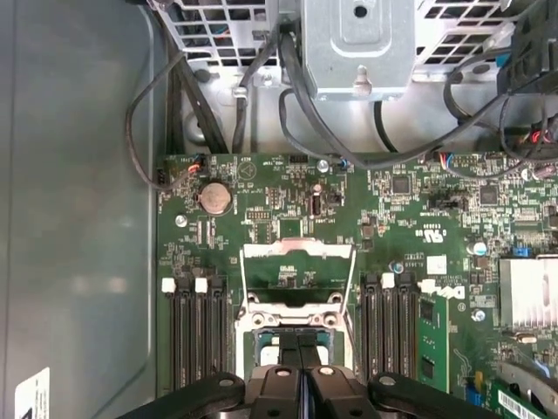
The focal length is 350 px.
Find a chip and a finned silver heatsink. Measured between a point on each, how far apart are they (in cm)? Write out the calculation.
Chip: at (402, 182), depth ≈ 22.9 cm
Finned silver heatsink: at (527, 279), depth ≈ 21.5 cm
Difference across the image ≈ 9.7 cm
Depth difference = 22.9 - 21.5 = 1.4 cm
Total distance = sqrt(difference across the image^2 + depth difference^2) = sqrt(9.7^2 + 1.4^2) = 9.8 cm
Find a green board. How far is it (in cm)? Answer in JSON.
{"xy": [386, 213], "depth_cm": 22.8}
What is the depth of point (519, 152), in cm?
22.3
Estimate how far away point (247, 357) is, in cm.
22.4
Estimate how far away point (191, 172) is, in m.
0.21
